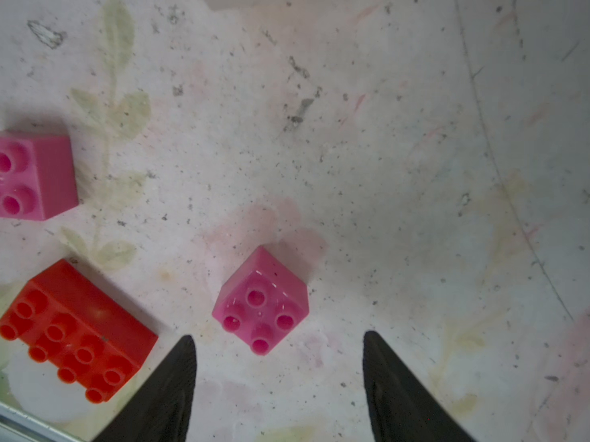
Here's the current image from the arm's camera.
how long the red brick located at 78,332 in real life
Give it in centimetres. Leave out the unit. 6.3
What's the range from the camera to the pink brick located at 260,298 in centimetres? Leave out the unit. 11.5
